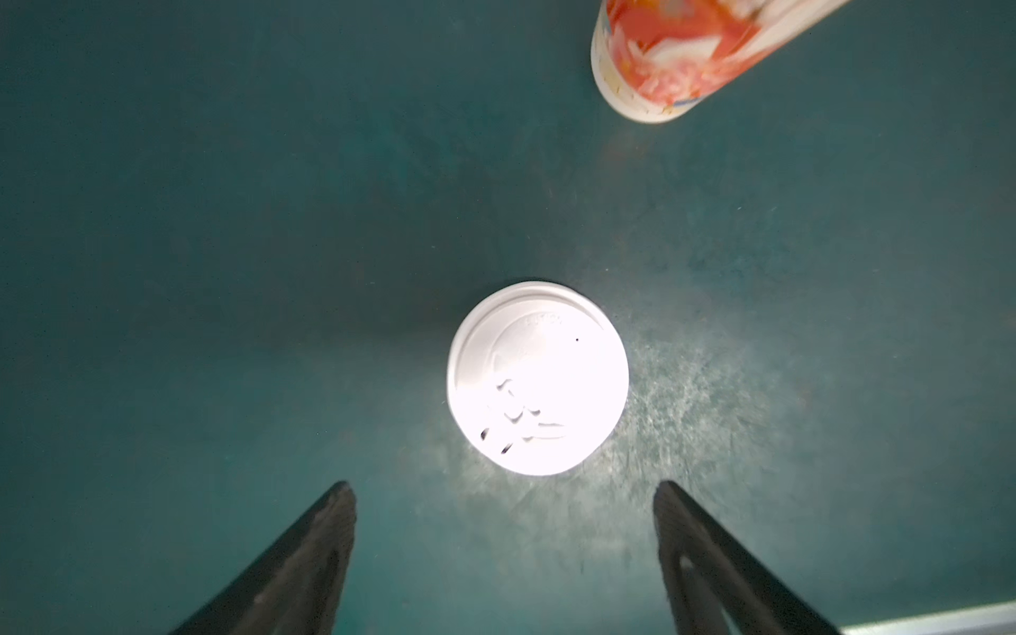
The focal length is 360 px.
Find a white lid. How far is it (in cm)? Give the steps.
Position in the image: (537, 362)
Edges: (481, 451), (592, 303)
Span in the image = √((592 − 481)² + (451 − 303)²) = 185 px
True span ≈ 8.8 cm
Distance = focal length × true span ÷ span in the image = 360 × 8.8 ÷ 185 = 17.1 cm
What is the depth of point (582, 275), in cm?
18.2
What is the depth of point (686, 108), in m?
0.161
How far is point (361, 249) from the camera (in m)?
0.183
